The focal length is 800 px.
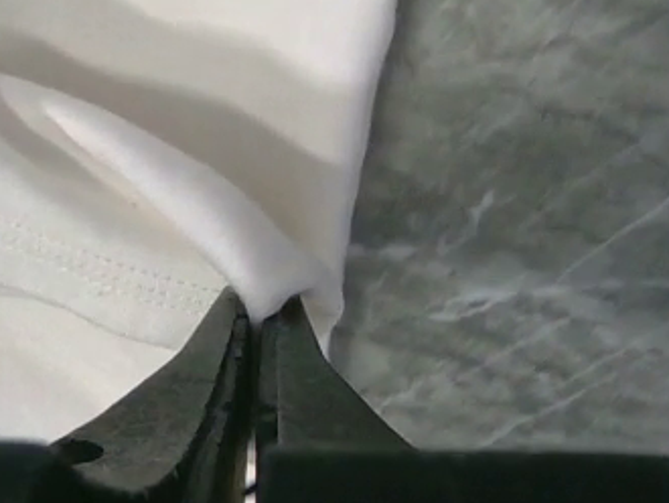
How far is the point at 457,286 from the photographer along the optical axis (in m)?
0.198

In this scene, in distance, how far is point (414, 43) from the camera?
173 millimetres

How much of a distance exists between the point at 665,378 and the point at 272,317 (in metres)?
0.114

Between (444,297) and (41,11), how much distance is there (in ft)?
0.389

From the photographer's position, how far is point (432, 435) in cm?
22.0

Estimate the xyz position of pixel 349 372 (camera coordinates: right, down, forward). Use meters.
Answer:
(0.004, 0.032, 0.217)

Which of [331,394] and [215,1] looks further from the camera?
[215,1]

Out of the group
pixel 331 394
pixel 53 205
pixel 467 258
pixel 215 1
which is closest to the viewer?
pixel 331 394

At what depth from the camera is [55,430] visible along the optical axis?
8.30 inches

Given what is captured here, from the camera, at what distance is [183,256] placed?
150 millimetres

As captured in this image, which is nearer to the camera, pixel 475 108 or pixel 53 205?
pixel 53 205

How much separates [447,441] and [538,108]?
95 millimetres

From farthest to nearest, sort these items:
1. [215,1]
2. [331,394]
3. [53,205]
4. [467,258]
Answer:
[467,258] > [215,1] > [53,205] > [331,394]

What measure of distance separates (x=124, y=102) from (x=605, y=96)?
0.350ft

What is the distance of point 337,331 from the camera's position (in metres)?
0.212

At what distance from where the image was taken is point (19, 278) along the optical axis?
155 mm

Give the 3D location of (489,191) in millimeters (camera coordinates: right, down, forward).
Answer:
(35, -14, 185)

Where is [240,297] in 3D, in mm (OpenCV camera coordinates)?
(-16, 8, 137)

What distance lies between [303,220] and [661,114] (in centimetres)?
7.9

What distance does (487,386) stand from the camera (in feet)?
0.685

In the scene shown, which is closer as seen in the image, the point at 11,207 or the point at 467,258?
the point at 11,207

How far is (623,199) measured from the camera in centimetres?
17.9
